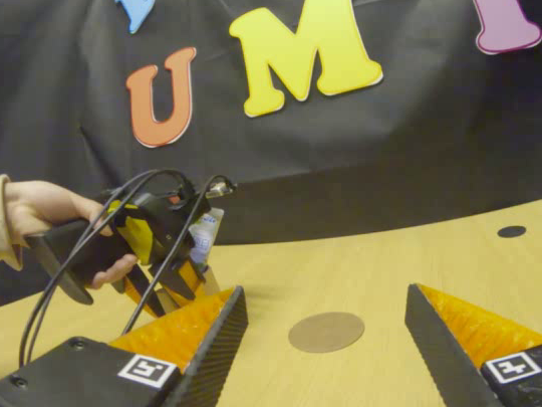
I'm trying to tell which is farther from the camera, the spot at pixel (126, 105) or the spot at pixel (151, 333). The spot at pixel (126, 105) is more distant.
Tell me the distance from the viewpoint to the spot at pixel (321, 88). It's 65.3 cm away.
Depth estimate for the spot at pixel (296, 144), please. Depth: 71.4 cm.
